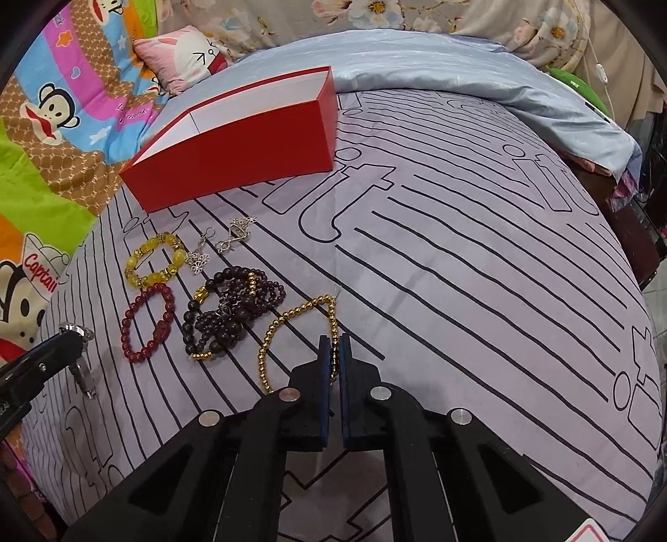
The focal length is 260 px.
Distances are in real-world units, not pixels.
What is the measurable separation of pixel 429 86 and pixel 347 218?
1.085 feet

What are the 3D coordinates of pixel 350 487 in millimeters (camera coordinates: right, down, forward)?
(7, 92, 88)

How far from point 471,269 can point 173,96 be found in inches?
41.88

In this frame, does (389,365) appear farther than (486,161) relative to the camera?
No

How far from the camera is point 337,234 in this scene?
0.169m

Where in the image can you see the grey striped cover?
(459, 271)

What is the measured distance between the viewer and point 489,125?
23.3 centimetres

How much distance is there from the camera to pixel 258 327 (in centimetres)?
14.3

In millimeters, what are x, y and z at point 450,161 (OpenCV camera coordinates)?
(102, -105, 195)

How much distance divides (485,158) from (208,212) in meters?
0.263

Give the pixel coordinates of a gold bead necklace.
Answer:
(269,337)

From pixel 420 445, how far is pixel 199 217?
235 mm

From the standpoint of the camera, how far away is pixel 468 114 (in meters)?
0.251

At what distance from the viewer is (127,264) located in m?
0.192

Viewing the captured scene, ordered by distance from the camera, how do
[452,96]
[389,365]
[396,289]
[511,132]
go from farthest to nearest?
1. [452,96]
2. [511,132]
3. [396,289]
4. [389,365]

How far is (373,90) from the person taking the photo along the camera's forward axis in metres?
0.330

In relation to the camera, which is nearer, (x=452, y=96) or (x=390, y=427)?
(x=390, y=427)

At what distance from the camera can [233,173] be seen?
0.679 ft

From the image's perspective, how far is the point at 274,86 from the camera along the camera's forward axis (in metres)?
0.276
